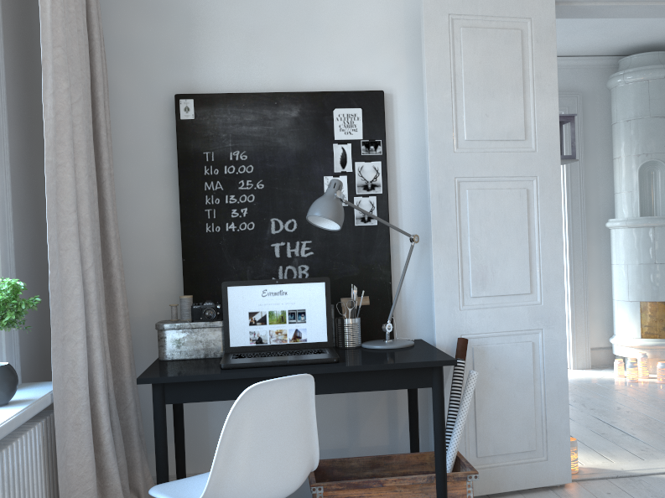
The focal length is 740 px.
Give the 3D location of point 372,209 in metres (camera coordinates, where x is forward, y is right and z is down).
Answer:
(3.44, 0.19, -0.18)

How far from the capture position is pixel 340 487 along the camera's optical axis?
9.37 ft

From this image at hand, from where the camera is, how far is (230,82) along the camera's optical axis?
11.3ft

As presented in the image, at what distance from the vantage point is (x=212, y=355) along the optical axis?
306 centimetres

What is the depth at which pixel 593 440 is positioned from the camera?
4.29m

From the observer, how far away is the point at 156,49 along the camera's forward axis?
3.41 metres

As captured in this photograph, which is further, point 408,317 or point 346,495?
point 408,317

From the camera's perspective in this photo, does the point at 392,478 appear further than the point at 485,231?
No

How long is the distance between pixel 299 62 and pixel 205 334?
4.37 ft

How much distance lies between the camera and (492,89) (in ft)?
11.2

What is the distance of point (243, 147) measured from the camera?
3389 mm

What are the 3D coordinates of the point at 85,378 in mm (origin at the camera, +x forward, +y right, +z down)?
(2621, -863, 454)

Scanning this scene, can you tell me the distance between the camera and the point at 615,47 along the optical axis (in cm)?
636

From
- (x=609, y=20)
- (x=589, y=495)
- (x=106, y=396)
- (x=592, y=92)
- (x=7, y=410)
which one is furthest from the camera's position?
(x=592, y=92)

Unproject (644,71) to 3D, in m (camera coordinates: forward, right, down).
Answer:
(6.19, 2.61, -1.49)

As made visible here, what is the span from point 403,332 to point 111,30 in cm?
192

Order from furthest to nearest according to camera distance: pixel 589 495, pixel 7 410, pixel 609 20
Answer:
pixel 609 20
pixel 589 495
pixel 7 410

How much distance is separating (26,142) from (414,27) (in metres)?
1.79

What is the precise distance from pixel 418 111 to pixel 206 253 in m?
1.19

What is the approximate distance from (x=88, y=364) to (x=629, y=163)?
5.12 meters

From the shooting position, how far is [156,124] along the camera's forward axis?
3.41m

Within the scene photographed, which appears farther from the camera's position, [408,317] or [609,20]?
[609,20]

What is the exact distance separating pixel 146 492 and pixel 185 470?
186mm
